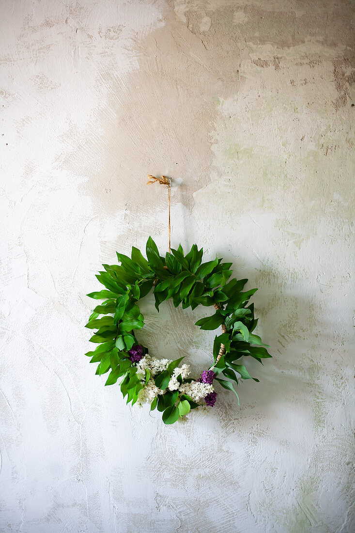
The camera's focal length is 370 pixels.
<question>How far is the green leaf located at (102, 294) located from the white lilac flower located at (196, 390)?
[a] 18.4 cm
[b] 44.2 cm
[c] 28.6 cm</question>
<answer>c</answer>
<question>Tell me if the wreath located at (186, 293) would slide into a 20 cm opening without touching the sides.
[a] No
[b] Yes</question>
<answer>a</answer>
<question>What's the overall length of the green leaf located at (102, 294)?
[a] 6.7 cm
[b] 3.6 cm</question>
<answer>a</answer>
